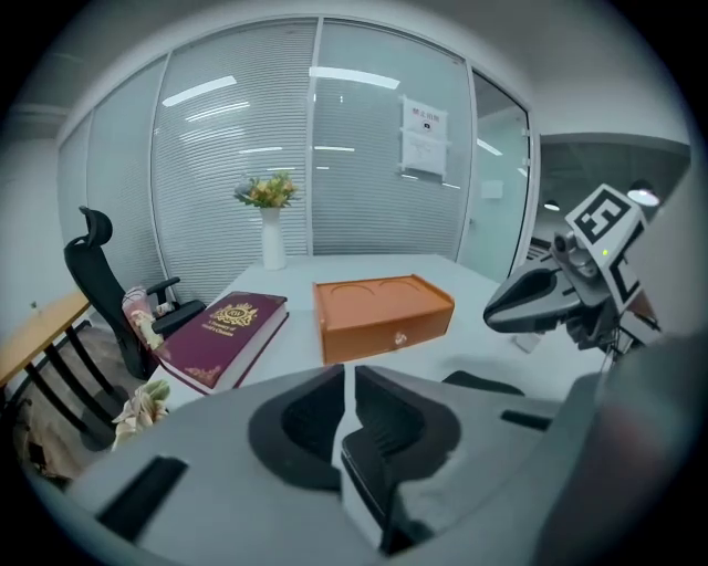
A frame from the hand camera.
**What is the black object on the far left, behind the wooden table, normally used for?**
sitting on

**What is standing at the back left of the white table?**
a white vase of flowers

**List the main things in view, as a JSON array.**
["book", "orange-brown box", "vase of flowers", "office chair", "white table", "wooden table", "robot grippers", "glass partition", "paper notices"]

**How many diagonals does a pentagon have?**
five

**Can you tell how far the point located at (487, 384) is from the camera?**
192 millimeters.

